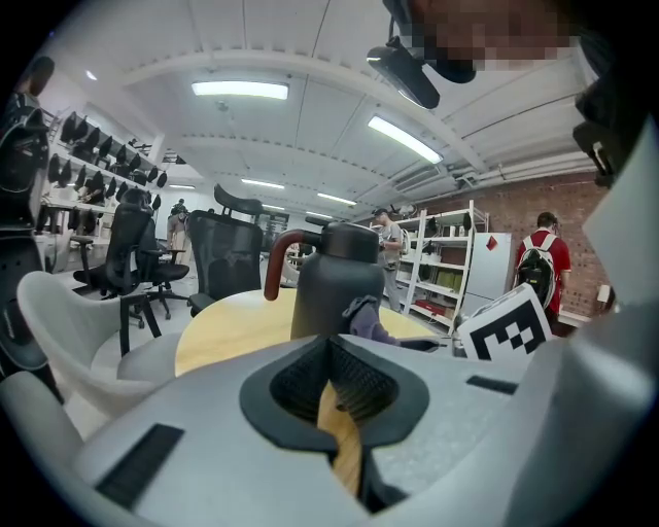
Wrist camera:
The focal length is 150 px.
> Distance between the curved brown handle at (277, 258) and pixel (369, 335) please
[metres]
approximately 0.15 metres
> Does the camera see pixel (426, 190) at a greater distance than the curved brown handle at (277, 258)?
yep
> If I'm looking through this camera, how far away is pixel (339, 164) in metres?
approximately 3.09 metres
